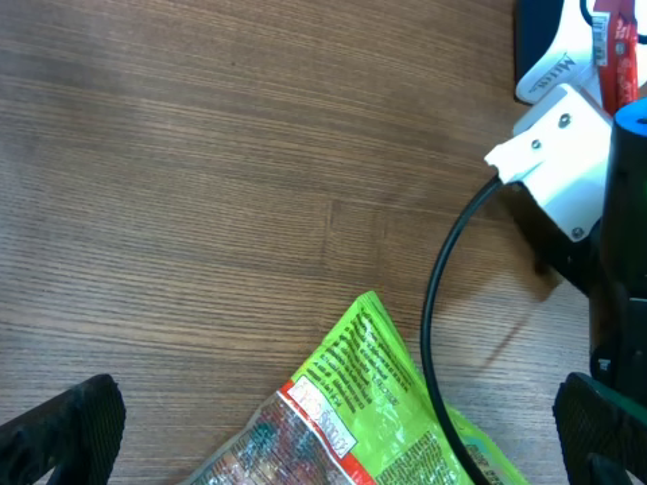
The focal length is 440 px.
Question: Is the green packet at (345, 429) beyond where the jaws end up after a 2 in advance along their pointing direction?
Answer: yes

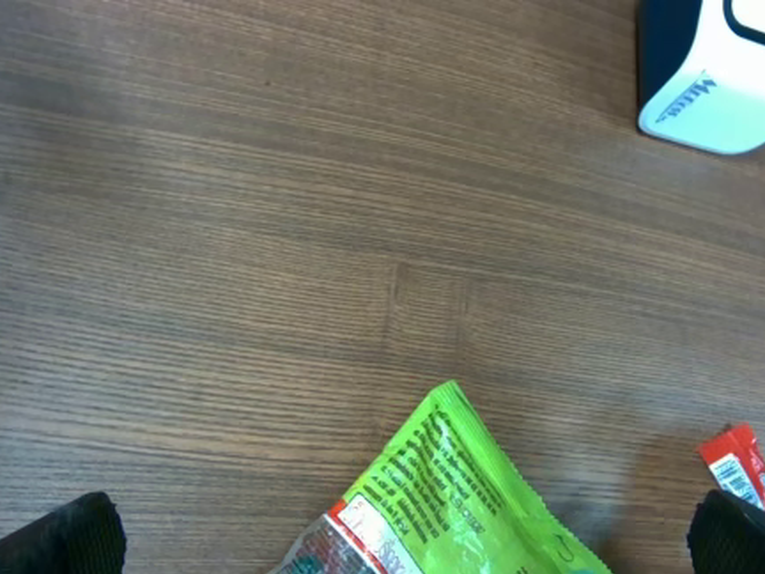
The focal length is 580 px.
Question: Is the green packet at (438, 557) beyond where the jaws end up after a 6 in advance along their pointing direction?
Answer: no

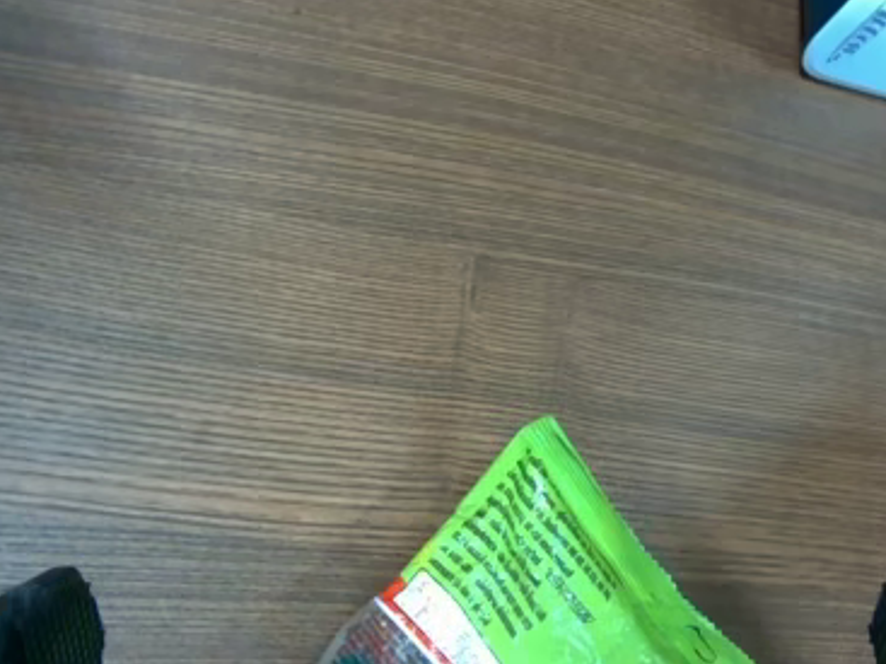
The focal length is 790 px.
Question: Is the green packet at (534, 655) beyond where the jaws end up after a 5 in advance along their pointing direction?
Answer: no

